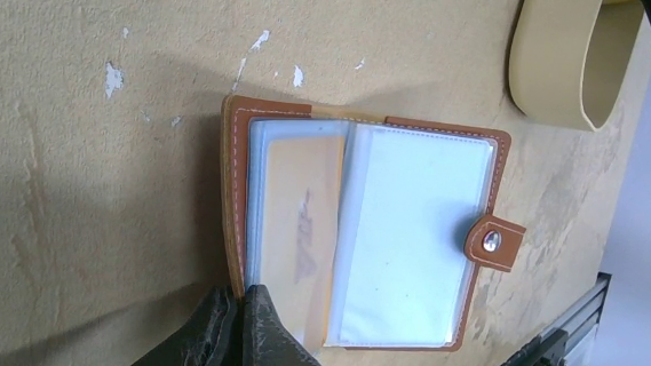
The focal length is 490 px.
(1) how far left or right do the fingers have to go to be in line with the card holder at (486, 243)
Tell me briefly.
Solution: From here, 9.7 cm right.
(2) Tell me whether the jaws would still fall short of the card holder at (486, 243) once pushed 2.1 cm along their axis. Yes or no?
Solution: yes
